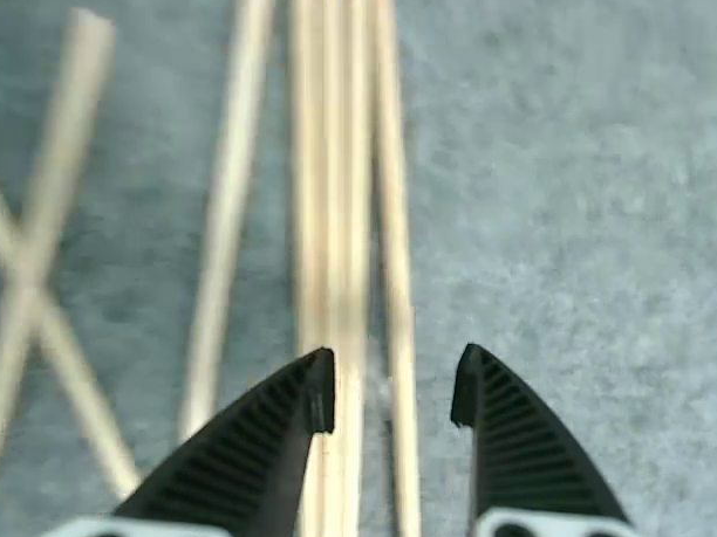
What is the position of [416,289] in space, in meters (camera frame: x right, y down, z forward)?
(0.017, 0.006, 0.152)

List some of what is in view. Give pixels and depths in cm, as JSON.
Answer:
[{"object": "side-by-side chopsticks", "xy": [341, 221], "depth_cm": 15.3}]

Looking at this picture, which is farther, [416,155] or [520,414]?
[416,155]

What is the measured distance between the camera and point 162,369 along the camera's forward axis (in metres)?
0.149

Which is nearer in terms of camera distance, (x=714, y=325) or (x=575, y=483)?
(x=575, y=483)

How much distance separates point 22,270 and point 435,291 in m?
0.116

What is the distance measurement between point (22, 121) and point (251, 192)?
6.7cm

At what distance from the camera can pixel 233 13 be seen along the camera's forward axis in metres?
0.155

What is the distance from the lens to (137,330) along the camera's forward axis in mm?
150

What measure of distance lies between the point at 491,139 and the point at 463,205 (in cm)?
2.1

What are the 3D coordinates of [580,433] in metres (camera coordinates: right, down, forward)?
(0.064, 0.048, 0.152)

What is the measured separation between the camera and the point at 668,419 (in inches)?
6.03

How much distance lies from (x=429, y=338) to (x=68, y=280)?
4.07 inches

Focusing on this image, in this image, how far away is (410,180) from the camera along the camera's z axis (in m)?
0.154

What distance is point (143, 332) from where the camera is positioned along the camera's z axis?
150 mm

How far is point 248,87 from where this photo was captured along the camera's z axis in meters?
0.152

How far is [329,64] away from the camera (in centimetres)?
15.1
